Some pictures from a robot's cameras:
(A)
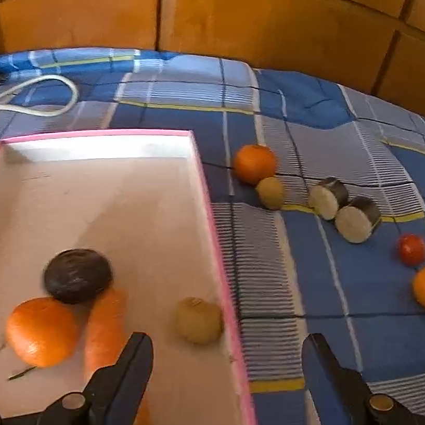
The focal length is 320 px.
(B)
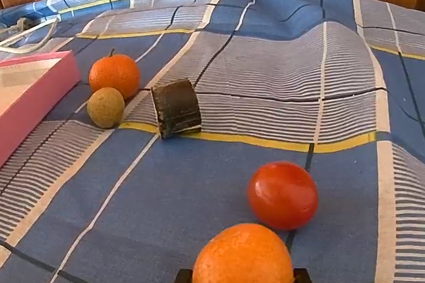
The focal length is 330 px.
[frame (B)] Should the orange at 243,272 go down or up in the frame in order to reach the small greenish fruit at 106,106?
Up.

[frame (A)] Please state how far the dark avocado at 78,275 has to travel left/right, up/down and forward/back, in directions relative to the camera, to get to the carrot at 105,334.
20 millimetres right, then 30 millimetres down, then 11 millimetres back.

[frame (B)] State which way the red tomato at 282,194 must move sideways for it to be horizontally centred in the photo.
Left.

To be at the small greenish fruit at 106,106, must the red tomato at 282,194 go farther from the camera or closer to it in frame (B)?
Farther.

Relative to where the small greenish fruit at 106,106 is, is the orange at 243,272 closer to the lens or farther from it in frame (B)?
Closer.

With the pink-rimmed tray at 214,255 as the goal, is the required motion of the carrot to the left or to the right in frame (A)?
Right.

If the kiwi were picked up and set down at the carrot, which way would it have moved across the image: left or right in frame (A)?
Left.

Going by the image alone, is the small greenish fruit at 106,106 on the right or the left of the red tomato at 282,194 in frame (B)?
Left.

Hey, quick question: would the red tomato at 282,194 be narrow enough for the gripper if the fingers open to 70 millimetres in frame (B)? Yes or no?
Yes.

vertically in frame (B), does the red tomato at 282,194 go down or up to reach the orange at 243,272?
Down.

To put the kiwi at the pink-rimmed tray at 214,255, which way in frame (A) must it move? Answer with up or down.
Up.

